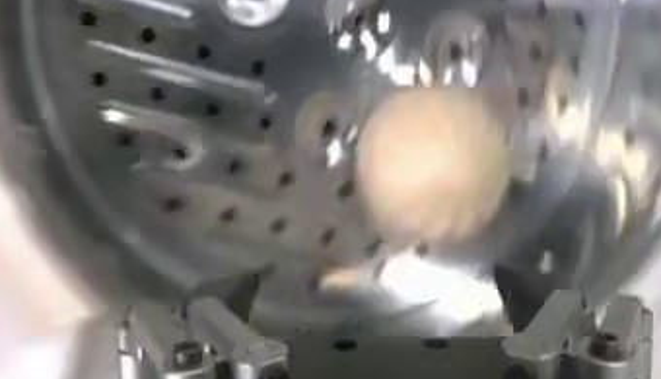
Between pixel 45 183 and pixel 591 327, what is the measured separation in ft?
0.60

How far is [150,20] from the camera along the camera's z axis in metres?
0.27

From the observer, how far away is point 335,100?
29.4 cm

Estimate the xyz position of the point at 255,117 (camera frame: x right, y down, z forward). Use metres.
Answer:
(-0.033, -0.033, 0.289)

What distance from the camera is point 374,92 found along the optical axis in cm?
29.6

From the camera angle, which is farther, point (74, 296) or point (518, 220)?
point (518, 220)

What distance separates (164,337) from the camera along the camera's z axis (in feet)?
0.53

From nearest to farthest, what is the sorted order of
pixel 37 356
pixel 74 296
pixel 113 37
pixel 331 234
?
1. pixel 74 296
2. pixel 113 37
3. pixel 331 234
4. pixel 37 356

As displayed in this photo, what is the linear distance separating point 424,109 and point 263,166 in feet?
0.25

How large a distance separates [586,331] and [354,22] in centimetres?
17.6

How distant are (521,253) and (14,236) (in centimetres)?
22.2

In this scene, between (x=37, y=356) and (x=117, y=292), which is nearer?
(x=117, y=292)

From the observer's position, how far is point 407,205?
276 mm

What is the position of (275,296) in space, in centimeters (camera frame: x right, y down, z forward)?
(-2.5, 4.8, 29.5)

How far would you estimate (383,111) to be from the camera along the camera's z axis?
0.930ft

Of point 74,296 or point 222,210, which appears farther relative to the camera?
point 222,210

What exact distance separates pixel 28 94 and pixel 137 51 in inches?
1.94

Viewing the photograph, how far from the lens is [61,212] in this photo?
0.23 metres

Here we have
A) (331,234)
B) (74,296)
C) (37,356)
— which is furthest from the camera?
(37,356)

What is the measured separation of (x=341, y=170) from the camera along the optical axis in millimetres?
301

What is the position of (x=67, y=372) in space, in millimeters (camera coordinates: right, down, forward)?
(-165, 114, 418)

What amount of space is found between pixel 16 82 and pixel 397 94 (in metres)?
0.15

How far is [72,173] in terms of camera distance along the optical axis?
0.857 feet
